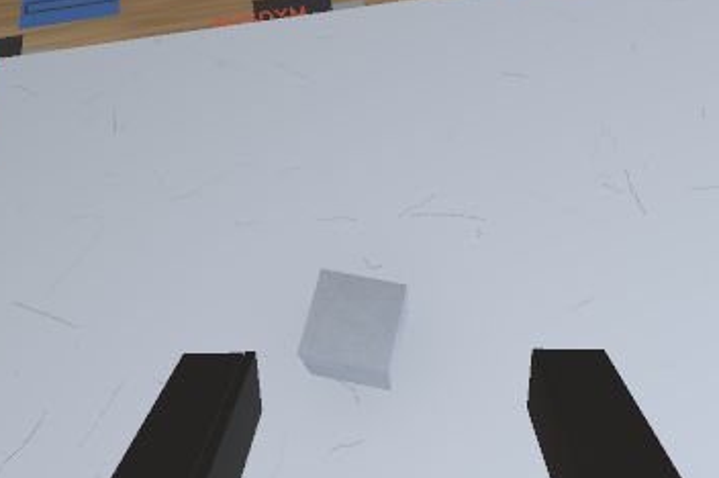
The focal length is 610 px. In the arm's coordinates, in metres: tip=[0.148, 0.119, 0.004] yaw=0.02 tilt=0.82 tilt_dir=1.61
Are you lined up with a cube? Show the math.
Cube: pixel (354, 329)
Going straight down, the gripper lands at: (400, 440)
Offset right in the image ~ -0.014 m
Offset up in the image ~ 0.031 m
Image right, in the arm's axes = (cos(yaw), sin(yaw)) = (cos(0.02), sin(0.02)) = (1.000, 0.020)
Image up, in the arm's axes = (-sin(yaw), cos(yaw)) = (-0.020, 1.000)
Move = offset right * image right + offset up * image up = -0.014 * (1.000, 0.020) + 0.031 * (-0.020, 1.000) = (-0.015, 0.031) m
Goal = tip + move = (0.148, 0.119) + (-0.015, 0.031) = (0.133, 0.150) m
Length of the move = sqrt((-0.015)**2 + 0.031**2) = 0.034 m
Lined up (within 0.02 m)? 0.034 >= 0.02, so no
